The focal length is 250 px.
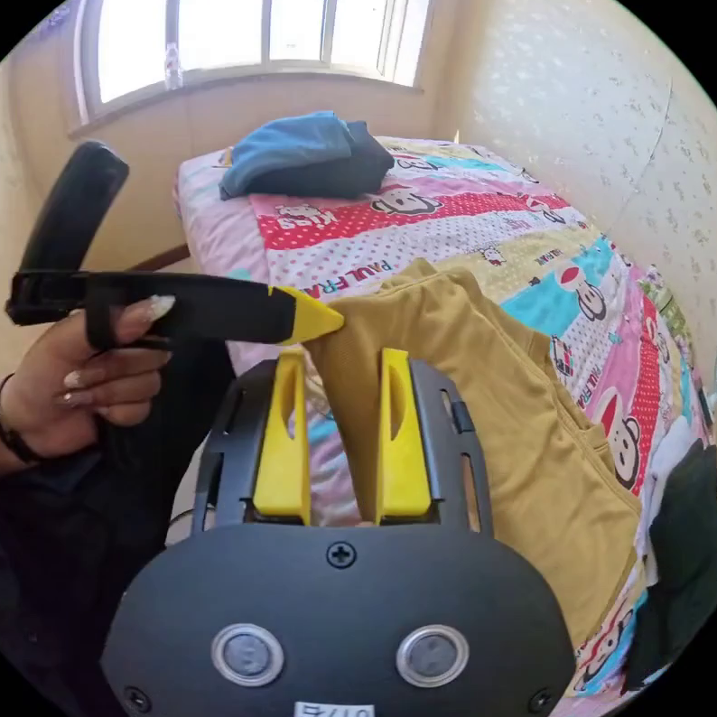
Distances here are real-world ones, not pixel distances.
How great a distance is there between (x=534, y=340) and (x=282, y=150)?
591 millimetres

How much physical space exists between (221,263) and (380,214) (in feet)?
1.128

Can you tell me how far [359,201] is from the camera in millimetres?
524

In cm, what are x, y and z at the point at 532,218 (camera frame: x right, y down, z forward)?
(60.0, -46.8, 67.4)

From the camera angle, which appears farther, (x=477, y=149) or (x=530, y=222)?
(x=477, y=149)

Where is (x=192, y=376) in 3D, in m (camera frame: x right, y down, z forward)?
(-0.231, 0.025, 0.307)

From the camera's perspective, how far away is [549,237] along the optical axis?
2.015ft

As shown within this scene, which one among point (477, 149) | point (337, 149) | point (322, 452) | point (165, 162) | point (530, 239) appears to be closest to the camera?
point (322, 452)

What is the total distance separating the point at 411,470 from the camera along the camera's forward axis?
7.0 cm

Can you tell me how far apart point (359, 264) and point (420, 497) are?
14.75 inches

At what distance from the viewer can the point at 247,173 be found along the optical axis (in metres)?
0.428

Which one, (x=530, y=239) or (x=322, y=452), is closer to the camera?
(x=322, y=452)

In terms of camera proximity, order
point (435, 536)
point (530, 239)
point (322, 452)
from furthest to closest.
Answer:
point (530, 239), point (322, 452), point (435, 536)

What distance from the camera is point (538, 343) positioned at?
320 millimetres

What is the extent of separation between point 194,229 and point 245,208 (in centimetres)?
13.0

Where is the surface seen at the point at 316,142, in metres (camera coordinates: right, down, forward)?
(-0.079, -0.453, 0.412)

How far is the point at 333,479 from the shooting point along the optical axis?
23.3cm

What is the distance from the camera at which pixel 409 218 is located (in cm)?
51.0

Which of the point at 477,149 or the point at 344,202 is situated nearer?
the point at 344,202

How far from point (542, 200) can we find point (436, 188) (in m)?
0.695

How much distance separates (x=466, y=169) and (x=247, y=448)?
4.008ft

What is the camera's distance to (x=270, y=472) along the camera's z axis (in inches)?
2.59

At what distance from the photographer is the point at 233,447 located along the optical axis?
2.78 inches
